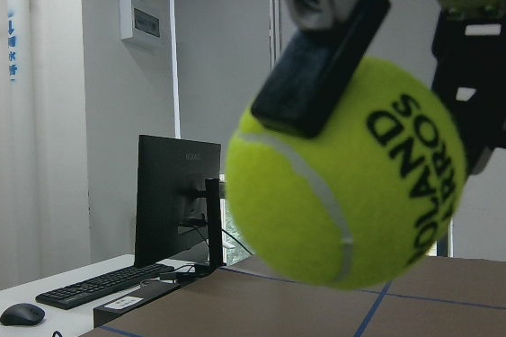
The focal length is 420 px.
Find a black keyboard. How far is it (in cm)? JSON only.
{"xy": [73, 296], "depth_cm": 115.9}
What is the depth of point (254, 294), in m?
0.874
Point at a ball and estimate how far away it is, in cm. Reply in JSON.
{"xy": [342, 207], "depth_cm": 12.1}
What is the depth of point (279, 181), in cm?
12.7
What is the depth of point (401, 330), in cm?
67.8
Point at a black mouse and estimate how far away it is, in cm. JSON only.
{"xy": [22, 314], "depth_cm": 100.8}
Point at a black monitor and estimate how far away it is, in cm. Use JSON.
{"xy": [176, 220], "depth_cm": 114.4}
